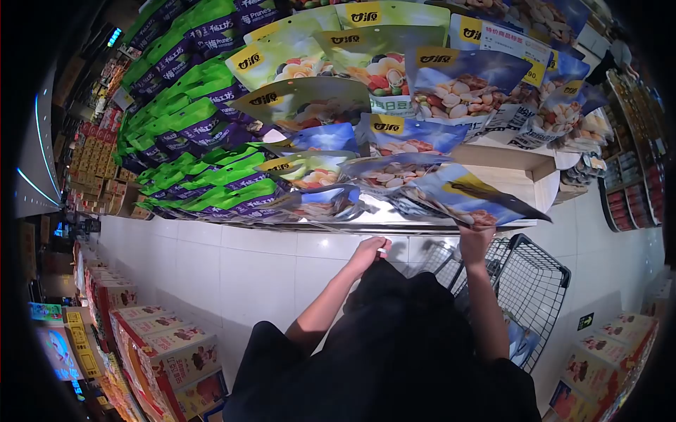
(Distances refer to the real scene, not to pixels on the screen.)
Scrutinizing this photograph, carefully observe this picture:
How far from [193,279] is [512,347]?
2.308 m

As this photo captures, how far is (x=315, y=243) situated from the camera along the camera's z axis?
147.4cm

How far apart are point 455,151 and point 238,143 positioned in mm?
583

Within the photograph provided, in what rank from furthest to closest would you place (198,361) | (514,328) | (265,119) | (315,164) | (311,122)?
(198,361) > (514,328) > (315,164) > (311,122) > (265,119)

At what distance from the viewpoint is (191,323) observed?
1469 millimetres

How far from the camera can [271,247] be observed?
4.959 ft

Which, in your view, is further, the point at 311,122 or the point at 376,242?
the point at 376,242

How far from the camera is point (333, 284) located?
0.447 meters

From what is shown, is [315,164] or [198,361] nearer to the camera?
[315,164]

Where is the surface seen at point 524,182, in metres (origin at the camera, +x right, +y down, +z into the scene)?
(0.594, -0.108, 0.542)

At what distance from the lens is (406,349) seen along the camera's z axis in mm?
321

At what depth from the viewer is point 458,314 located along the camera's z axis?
1.154 ft

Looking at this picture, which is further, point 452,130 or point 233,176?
point 233,176

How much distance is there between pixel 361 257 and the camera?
48.6cm

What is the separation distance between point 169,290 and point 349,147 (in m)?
2.439

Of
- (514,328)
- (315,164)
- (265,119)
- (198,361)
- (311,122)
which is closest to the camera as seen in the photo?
(265,119)

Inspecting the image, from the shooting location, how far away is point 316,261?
1.473 m

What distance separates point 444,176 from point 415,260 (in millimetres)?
1199

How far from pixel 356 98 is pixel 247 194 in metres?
0.319

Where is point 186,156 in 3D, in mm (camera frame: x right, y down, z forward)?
(-524, -190, 542)

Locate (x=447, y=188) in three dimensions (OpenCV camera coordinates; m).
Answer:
(0.110, -0.030, 0.220)

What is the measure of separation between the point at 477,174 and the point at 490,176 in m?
0.056

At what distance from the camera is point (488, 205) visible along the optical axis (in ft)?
0.800
